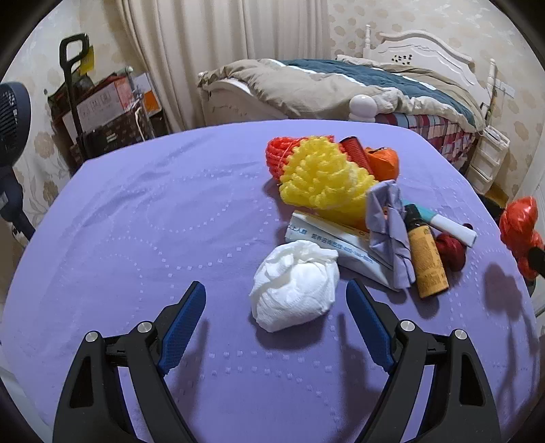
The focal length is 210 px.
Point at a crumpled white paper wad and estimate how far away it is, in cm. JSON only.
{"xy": [295, 285], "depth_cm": 10.4}
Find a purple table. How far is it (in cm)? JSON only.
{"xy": [136, 211], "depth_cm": 20.1}
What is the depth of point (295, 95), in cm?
45.4
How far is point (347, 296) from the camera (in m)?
0.109
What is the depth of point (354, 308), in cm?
9.9
